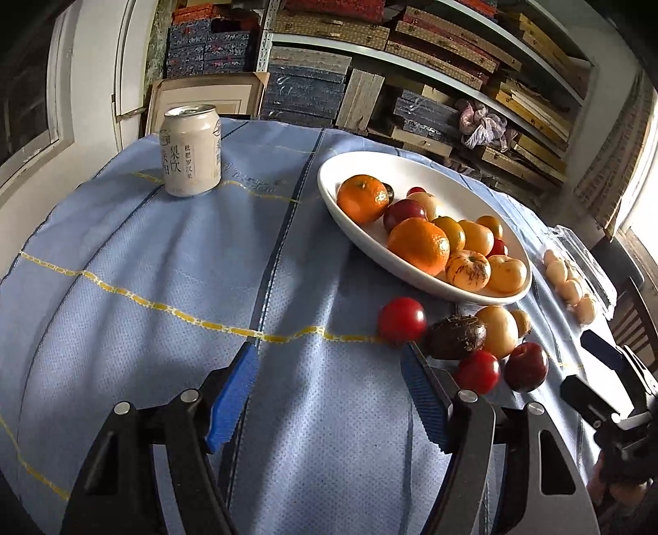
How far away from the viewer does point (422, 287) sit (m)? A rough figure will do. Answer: It's roughly 0.17 m from the lens.
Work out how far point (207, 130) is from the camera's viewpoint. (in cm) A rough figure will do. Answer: Maybe 18 cm.
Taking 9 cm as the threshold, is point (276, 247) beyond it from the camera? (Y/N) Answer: Y.
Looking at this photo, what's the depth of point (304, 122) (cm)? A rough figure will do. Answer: That's 113 cm.
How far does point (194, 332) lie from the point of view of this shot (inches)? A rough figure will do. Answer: That's 5 in.
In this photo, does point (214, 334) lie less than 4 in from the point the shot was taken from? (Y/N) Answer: N.
